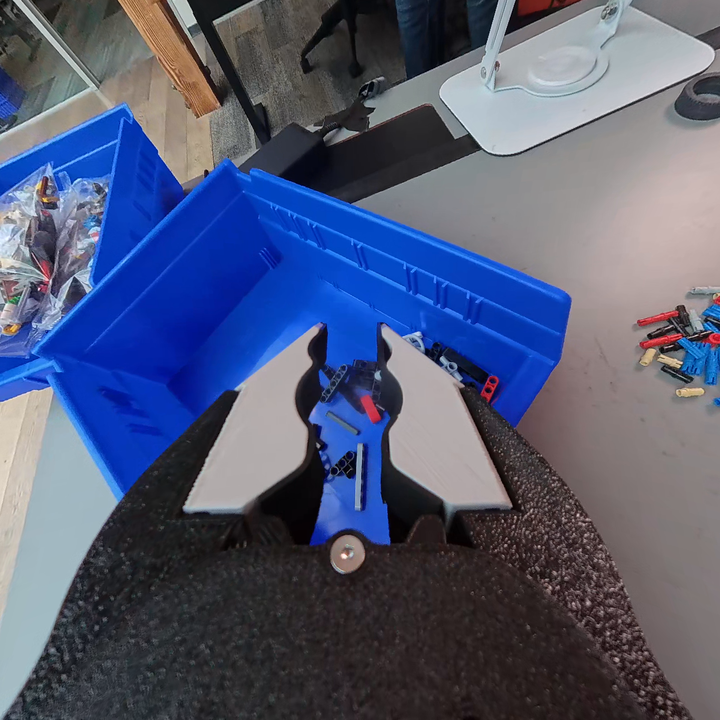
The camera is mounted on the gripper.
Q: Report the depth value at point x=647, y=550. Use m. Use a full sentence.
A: In this image, the depth of point x=647, y=550 is roughly 0.176 metres.
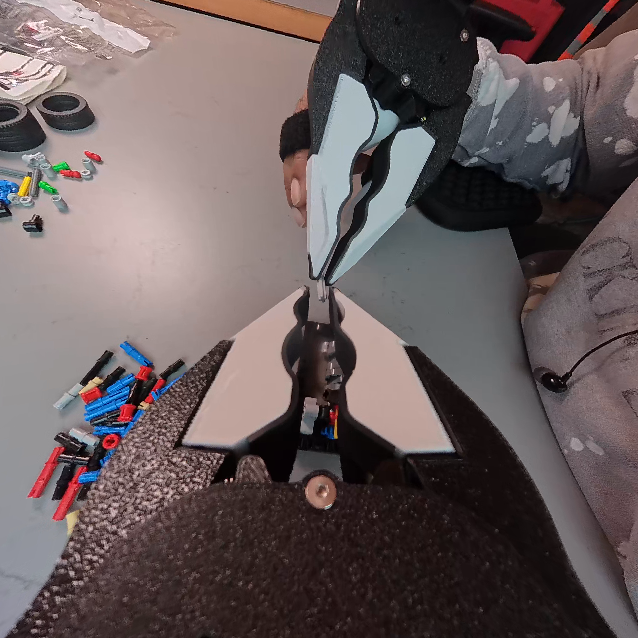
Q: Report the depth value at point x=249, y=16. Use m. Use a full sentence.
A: In this image, the depth of point x=249, y=16 is roughly 0.438 metres.
